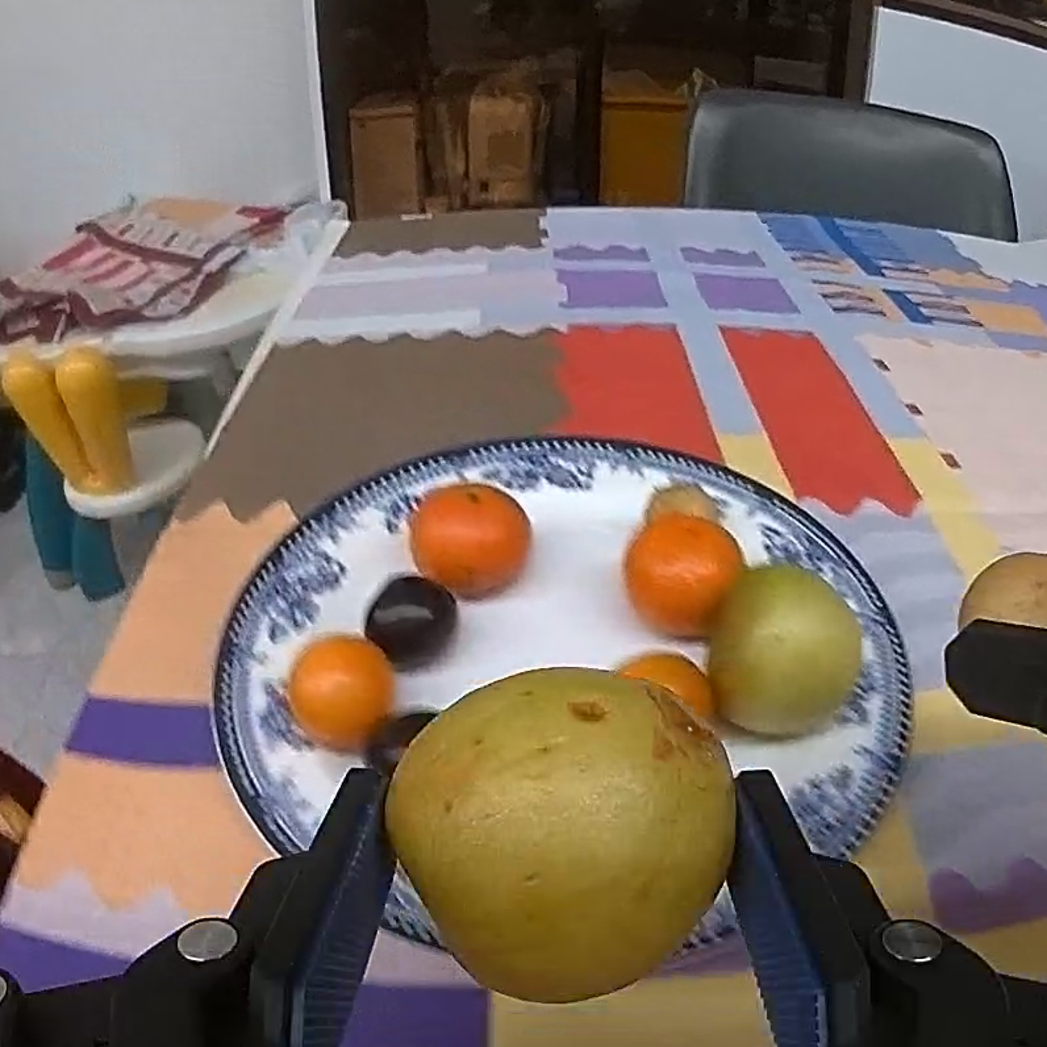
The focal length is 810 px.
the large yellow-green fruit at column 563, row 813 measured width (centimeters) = 4.3
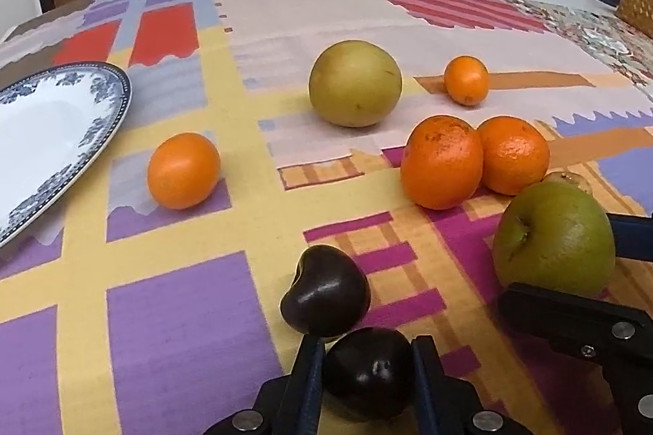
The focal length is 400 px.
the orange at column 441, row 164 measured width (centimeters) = 3.4
